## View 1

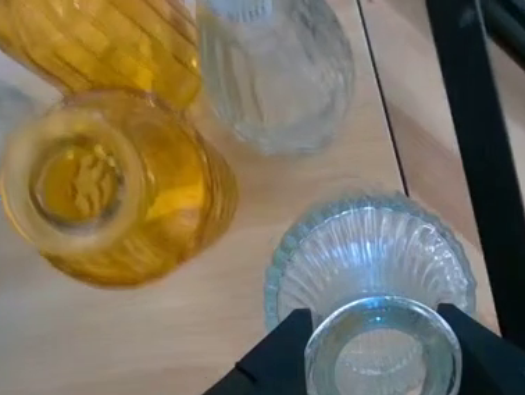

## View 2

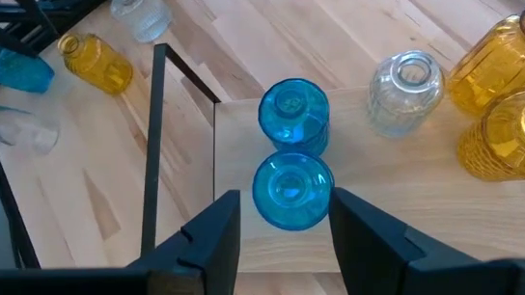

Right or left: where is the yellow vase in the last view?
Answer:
left
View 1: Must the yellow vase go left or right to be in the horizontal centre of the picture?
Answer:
right
